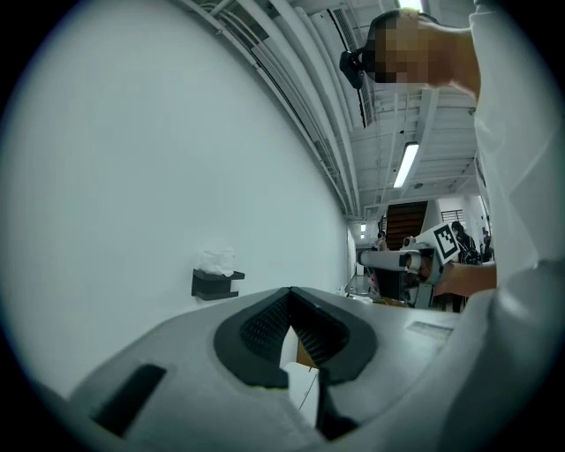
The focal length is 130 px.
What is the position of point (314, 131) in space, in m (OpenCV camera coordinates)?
(0.366, -1.137, 1.390)

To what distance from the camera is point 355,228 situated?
4672mm

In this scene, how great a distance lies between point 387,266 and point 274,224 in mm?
721

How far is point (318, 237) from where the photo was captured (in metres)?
1.60

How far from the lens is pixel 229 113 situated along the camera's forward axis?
57.1cm

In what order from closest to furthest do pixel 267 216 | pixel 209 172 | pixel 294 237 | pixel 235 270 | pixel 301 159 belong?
pixel 209 172 < pixel 235 270 < pixel 267 216 < pixel 294 237 < pixel 301 159

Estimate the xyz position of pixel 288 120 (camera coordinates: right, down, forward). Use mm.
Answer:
(42, -1122, 1209)

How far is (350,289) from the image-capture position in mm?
3321

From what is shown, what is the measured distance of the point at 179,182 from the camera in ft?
1.26

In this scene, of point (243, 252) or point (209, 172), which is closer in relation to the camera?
point (209, 172)

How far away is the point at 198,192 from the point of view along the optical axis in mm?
446

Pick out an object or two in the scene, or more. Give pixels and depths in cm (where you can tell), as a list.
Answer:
- ceiling tube [408,163]
- toilet paper roll [214,261]: 40.4 cm

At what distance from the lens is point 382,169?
84.69 inches

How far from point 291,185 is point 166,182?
0.92 m

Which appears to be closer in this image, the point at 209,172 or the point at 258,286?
the point at 209,172

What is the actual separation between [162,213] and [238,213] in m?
0.32

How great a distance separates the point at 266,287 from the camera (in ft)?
2.36

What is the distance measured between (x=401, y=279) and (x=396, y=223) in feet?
14.37
